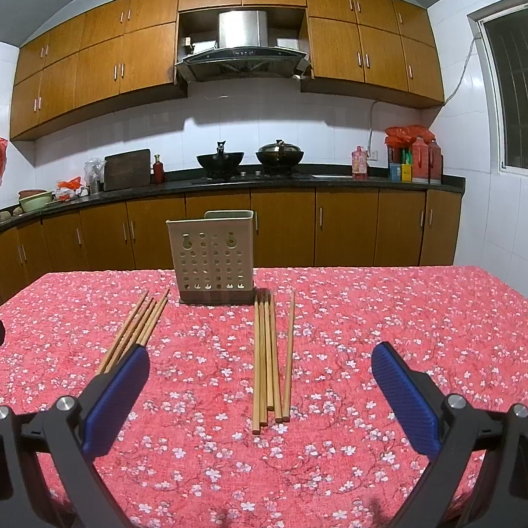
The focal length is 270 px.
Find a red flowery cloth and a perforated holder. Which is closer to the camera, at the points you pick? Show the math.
Red flowery cloth: pixel (186, 469), depth ≈ 17.3 cm
Perforated holder: pixel (212, 250), depth ≈ 41.0 cm
Depths: 17.3 < 41.0
Closer to the camera: red flowery cloth
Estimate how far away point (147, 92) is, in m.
1.454
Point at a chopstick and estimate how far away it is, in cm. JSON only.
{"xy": [290, 330], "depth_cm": 36.0}
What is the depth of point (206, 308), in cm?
43.3
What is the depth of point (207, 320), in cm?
39.5
